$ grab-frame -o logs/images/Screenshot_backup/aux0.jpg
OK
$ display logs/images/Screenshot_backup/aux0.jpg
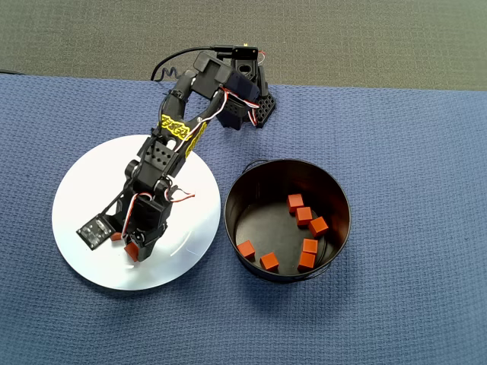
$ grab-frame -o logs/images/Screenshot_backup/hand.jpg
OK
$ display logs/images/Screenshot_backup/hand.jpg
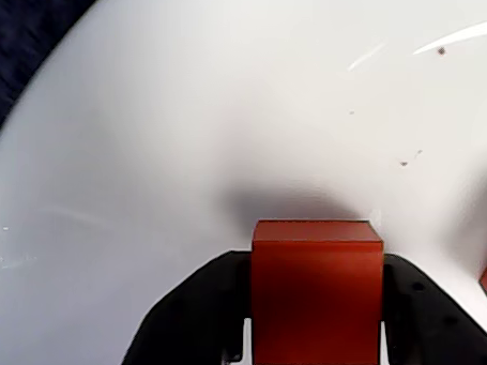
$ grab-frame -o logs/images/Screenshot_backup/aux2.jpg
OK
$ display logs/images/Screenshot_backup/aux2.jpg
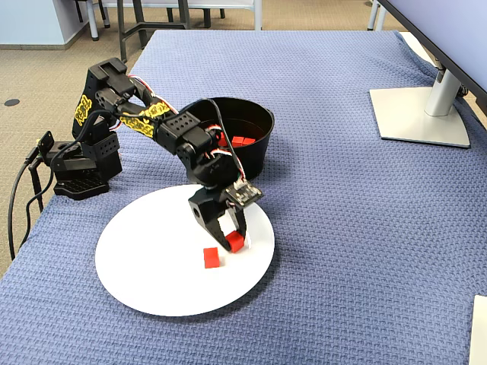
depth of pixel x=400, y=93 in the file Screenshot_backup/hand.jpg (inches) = 4.0
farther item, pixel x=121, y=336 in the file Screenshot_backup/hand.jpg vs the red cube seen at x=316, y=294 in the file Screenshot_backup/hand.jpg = pixel x=121, y=336 in the file Screenshot_backup/hand.jpg
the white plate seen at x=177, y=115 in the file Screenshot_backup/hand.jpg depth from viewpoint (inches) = 4.2
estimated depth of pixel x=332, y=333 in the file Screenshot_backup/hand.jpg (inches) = 3.7
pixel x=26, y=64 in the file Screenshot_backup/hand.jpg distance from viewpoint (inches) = 4.2
